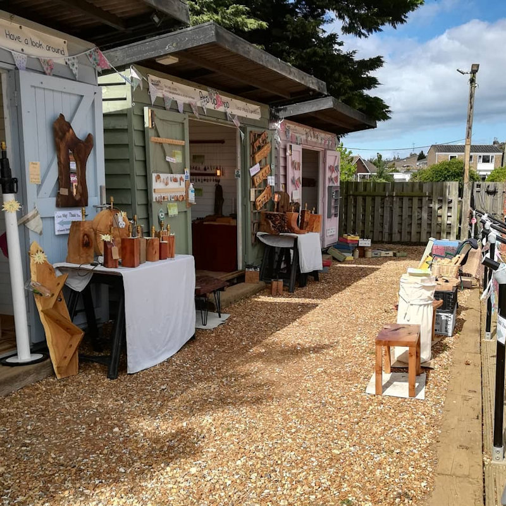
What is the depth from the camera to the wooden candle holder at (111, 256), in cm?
406.6
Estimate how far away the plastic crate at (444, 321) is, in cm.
517.2
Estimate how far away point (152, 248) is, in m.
4.383
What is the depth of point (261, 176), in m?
7.902
